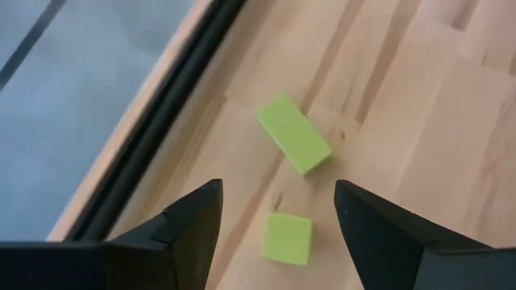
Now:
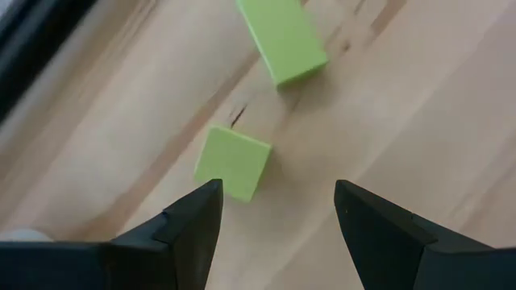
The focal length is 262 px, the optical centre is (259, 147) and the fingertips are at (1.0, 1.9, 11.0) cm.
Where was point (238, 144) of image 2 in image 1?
[289, 224]
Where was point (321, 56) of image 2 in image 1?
[327, 149]
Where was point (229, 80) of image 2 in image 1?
[266, 177]
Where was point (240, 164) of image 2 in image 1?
[294, 238]
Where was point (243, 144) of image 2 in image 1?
[292, 222]
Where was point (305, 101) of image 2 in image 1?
[324, 181]
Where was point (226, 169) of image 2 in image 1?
[284, 244]
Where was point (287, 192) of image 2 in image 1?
[331, 254]
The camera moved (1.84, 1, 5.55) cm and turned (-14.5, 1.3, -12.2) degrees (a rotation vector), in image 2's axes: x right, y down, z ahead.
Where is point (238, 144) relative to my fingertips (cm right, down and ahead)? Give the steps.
Match in image 1: (289, 224)
Lens distortion: small
Corrected for the turn = (289, 224) rotated by (14.5, -1.3, 12.2) degrees = (273, 160)
Disparity in x = 273 - 238 = 35 px
Pixels from centre = 273 - 259 = 14 px
Depth = (focal length × move right - pixels from centre × move ahead) / disparity = (262 × 1.84 - 14 × 5.55) / 35 = (482.08 - 77.7) / 35 = 404.38 / 35 = 11.6 cm
Right of the camera = (x - centre x) × depth / focal length = (238 - 259) × 11.6 / 262 = -0.9 cm
Down from the camera = (y - centre y) × depth / focal length = (144 - 147) × 11.6 / 262 = -0.1 cm
From the fingertips = (right, down, depth) - fingertips = (-0.9, -0.1, 11.6) - (1.0, 1.9, 11.0) = (-1.9, -2.0, 0.6) cm
Between the fingers? maybe
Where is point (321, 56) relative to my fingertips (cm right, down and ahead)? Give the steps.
Match in image 1: (327, 149)
Lens distortion: small
Corrected for the turn = (327, 149) rotated by (14.5, -1.3, 12.2) degrees = (327, 96)
Disparity in y = 96 - 56 = 40 px
Pixels from centre = 96 - 147 = -51 px
Depth = (focal length × move down - pixels from centre × move ahead) / disparity = (262 × 1 - (-51) × 5.55) / 40 = (262 - (-283.05)) / 40 = 545.05 / 40 = 13.6 cm
Right of the camera = (x - centre x) × depth / focal length = (321 - 259) × 13.6 / 262 = 3.2 cm
Down from the camera = (y - centre y) × depth / focal length = (56 - 147) × 13.6 / 262 = -4.7 cm
From the fingertips = (right, down, depth) - fingertips = (3.2, -4.7, 13.6) - (1.0, 1.9, 11.0) = (2.2, -6.6, 2.6) cm
Between the fingers? no
